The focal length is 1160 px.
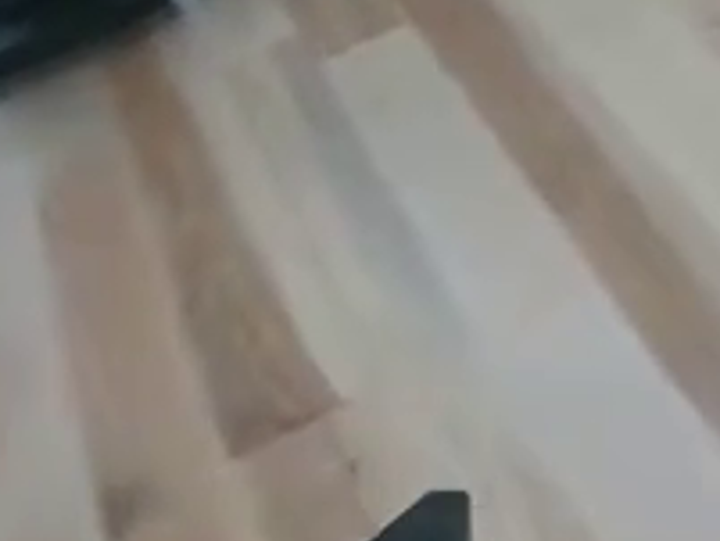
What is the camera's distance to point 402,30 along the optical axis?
1.666ft

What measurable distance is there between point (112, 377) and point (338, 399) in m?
0.088

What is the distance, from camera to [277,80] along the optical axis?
0.510 m

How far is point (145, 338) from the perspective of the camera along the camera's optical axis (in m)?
0.423

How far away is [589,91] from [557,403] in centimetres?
14.7

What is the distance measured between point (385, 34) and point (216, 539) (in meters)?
0.247

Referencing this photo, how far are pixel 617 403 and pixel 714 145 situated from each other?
114 mm

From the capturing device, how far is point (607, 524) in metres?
0.312

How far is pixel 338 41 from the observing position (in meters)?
0.516

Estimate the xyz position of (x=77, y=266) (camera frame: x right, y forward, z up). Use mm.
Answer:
(-107, 465, 1)

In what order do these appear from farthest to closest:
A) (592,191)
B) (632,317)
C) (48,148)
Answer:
(48,148) > (592,191) > (632,317)

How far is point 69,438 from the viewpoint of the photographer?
401 mm

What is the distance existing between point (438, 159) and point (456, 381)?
10.9 cm

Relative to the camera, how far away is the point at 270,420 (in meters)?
0.378

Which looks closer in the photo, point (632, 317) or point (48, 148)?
point (632, 317)

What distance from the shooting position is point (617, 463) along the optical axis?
12.72 inches

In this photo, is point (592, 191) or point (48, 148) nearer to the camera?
point (592, 191)

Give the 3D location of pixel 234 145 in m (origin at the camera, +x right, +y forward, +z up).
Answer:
(-0.049, 0.487, 0.051)

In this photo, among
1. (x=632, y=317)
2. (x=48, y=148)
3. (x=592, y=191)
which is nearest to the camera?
(x=632, y=317)

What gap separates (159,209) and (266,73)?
8.3 cm

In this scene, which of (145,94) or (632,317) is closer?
(632,317)

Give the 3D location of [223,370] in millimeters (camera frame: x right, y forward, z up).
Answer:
(-45, 400, -34)

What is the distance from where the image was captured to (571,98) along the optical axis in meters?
0.441
